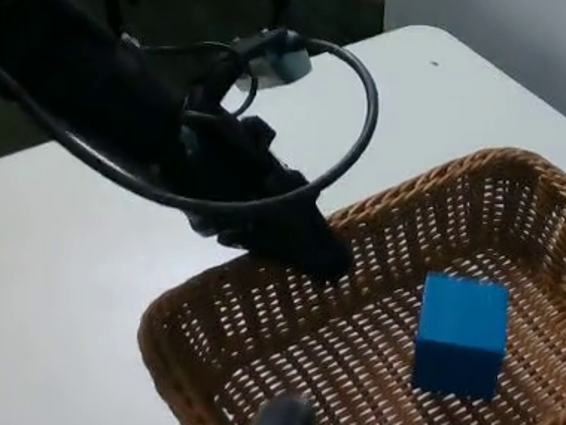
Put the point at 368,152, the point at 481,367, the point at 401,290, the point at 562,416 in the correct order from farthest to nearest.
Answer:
1. the point at 368,152
2. the point at 401,290
3. the point at 481,367
4. the point at 562,416

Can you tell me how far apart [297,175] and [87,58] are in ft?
0.409

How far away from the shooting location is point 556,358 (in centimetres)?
59.1

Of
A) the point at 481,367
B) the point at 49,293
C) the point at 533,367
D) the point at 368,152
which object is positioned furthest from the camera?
the point at 368,152

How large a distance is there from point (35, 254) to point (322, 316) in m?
0.272

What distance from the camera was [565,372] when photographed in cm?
58.2

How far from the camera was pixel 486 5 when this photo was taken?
1046 millimetres

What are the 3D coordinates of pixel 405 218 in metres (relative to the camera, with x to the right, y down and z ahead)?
(0.085, 0.004, 0.622)

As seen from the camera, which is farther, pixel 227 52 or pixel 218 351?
pixel 218 351

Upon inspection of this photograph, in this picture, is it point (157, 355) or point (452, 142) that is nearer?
point (157, 355)

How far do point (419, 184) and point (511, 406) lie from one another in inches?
6.27

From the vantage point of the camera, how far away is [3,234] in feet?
2.579

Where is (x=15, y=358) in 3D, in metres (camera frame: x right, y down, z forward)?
(-0.195, 0.107, 0.687)

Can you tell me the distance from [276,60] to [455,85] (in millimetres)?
477

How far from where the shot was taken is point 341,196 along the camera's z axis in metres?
0.822

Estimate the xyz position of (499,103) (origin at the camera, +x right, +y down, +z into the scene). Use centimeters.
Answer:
(22.5, -11.4, 93.2)

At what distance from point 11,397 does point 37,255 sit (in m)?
0.143

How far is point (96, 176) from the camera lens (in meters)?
0.842

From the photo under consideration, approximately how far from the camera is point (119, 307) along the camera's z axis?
0.723m

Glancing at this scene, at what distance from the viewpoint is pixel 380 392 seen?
592mm

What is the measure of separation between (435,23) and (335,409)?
69.6 cm

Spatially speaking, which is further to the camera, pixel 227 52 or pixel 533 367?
pixel 533 367

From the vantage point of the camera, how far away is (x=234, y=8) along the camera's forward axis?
258.3cm
